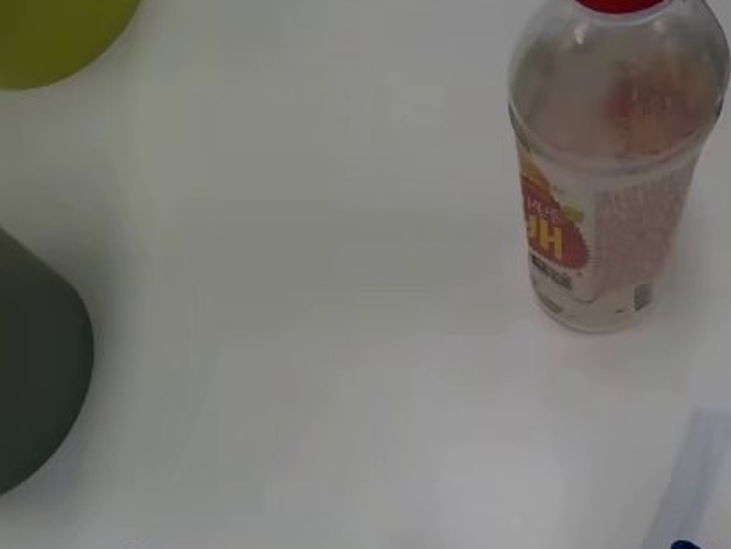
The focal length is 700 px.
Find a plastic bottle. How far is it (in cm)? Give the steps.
Pixel: (611, 122)
Edge pixels: (515, 52), (715, 122)
Apparent size = sqrt((715 - 515)^2 + (122 - 52)^2) = 212 px
Physical size ≈ 6.5 cm
Depth = focal length * physical size / apparent size = 700 * 6.5 / 212 = 21.5 cm
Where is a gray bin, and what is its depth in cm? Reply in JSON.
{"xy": [29, 362], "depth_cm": 35.2}
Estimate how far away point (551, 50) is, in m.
0.198
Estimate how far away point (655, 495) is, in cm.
31.9
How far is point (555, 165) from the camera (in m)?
0.223
